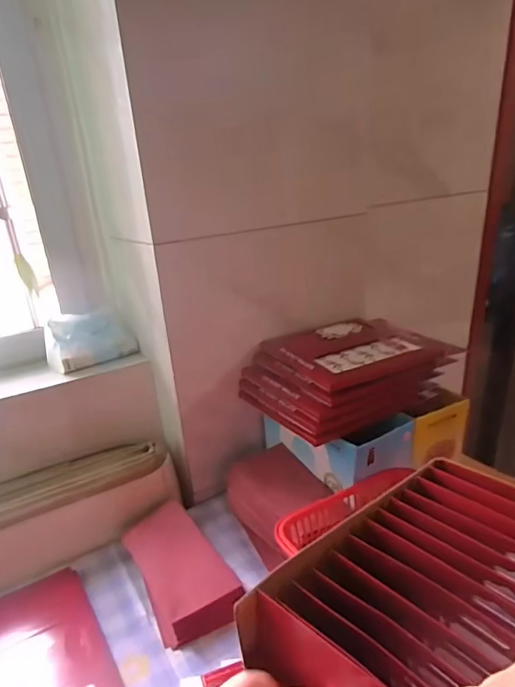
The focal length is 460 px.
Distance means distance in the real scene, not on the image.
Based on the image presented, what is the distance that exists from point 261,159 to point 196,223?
13.7cm

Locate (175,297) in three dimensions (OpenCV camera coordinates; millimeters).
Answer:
(-114, -60, 640)

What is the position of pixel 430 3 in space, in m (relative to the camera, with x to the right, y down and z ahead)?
(0.330, -0.645, 0.971)

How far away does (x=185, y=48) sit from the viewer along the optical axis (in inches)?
23.35

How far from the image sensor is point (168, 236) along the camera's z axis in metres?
0.61

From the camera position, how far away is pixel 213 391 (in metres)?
0.70

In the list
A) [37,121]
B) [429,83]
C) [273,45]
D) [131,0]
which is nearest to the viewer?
[131,0]

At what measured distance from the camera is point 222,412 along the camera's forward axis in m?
0.71

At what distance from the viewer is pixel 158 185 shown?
1.949ft

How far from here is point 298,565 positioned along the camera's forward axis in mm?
299

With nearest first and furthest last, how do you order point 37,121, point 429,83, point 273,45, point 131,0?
point 131,0 < point 273,45 < point 37,121 < point 429,83

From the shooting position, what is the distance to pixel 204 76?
61.5 cm

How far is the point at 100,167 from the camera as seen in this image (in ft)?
2.39

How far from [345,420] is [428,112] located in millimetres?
785

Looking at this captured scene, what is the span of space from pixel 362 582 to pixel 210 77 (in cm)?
60.5

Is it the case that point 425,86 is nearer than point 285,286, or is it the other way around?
point 285,286

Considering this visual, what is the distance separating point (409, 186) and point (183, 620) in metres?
1.02

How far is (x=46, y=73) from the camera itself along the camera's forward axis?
712 millimetres

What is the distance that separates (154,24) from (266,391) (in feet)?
1.53

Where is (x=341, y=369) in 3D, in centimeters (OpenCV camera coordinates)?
(10.7, 3.7, 59.7)

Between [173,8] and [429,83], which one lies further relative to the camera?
[429,83]

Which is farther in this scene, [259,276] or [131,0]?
[259,276]

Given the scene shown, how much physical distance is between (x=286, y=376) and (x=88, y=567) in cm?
38.1
